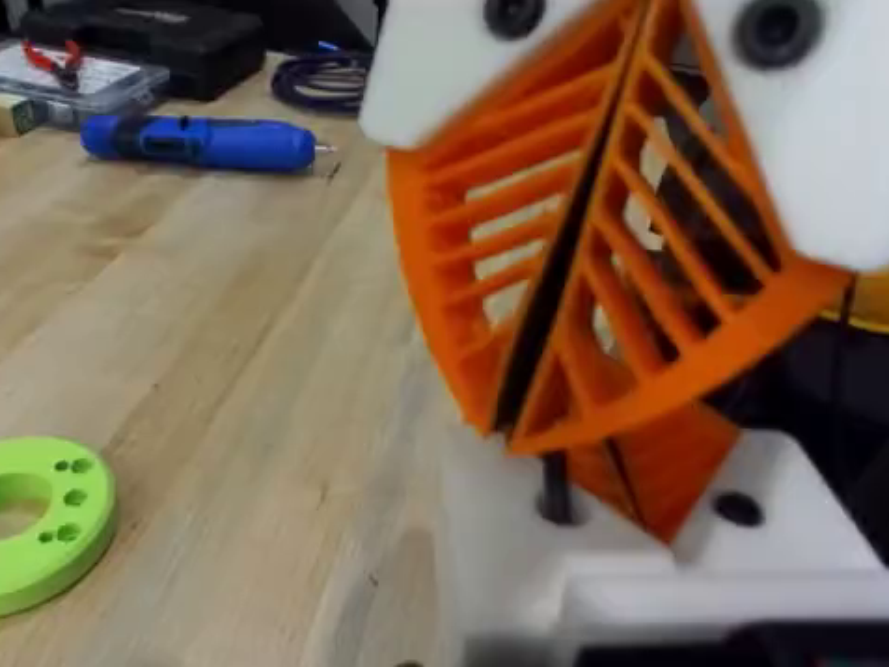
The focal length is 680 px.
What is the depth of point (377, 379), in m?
0.424
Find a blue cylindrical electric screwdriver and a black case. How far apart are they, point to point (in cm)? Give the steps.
Blue cylindrical electric screwdriver: at (202, 142), depth: about 60.2 cm
Black case: at (196, 40), depth: about 74.5 cm
Offset across the image: about 16.2 cm
Depth offset = 74.5 - 60.2 = 14.3 cm
Distance = sqrt(offset across the image^2 + depth offset^2) = sqrt(16.2^2 + 14.3^2) = 21.6 cm
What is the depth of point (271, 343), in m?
0.439
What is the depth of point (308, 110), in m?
0.771
